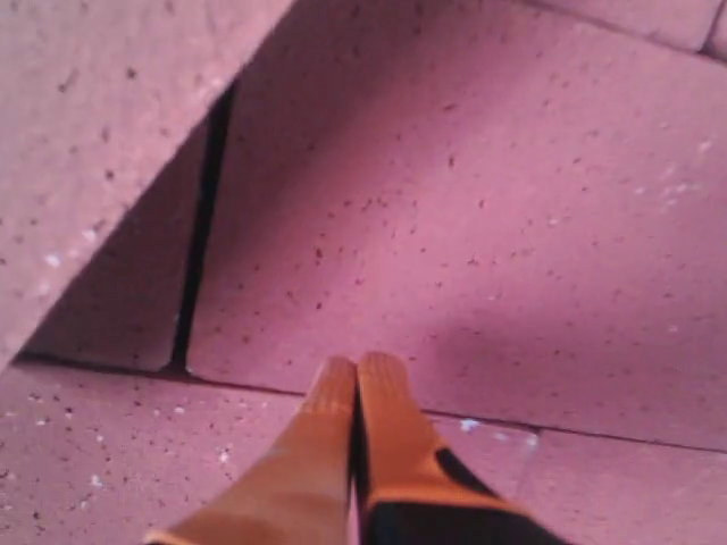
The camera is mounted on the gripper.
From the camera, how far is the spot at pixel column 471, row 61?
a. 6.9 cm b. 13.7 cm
b.
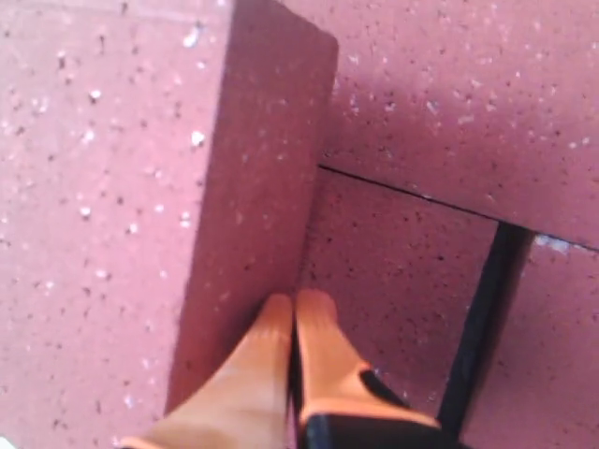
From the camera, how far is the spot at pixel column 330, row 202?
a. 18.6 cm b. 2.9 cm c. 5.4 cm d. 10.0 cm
a.
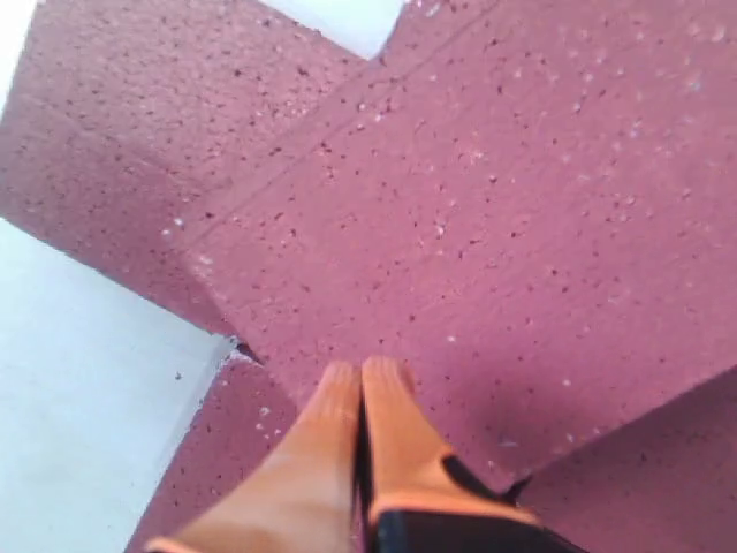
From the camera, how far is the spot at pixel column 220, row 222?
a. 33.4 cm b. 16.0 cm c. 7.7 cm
b.
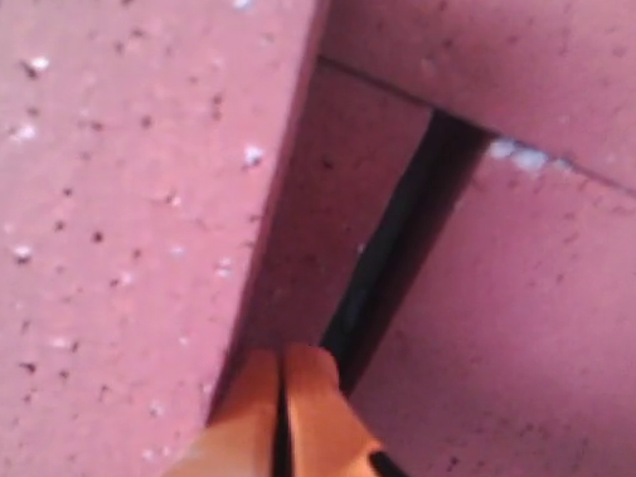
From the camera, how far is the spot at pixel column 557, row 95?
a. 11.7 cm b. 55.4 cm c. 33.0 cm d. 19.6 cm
a.
